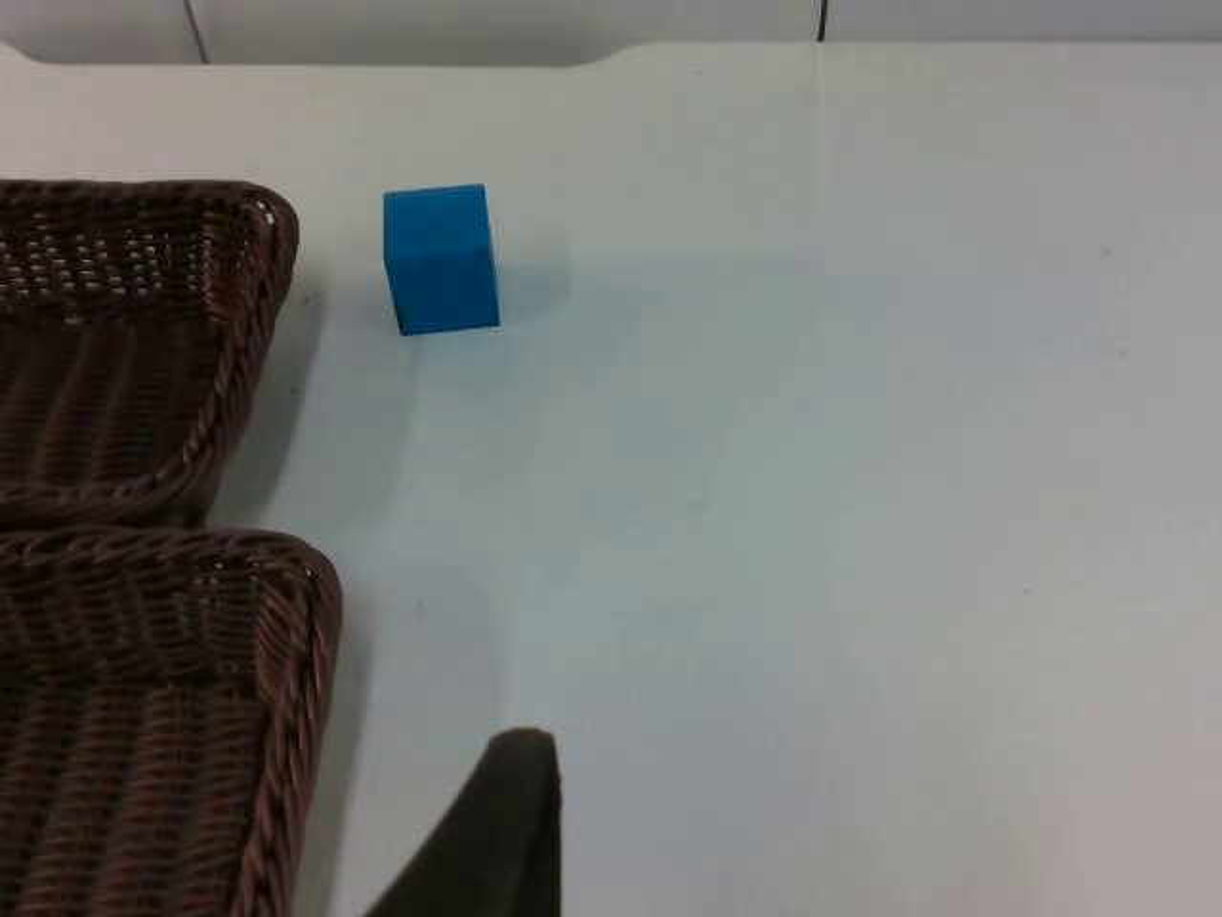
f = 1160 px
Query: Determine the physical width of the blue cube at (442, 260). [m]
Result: About 0.049 m
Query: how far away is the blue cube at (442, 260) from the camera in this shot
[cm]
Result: About 54.0 cm
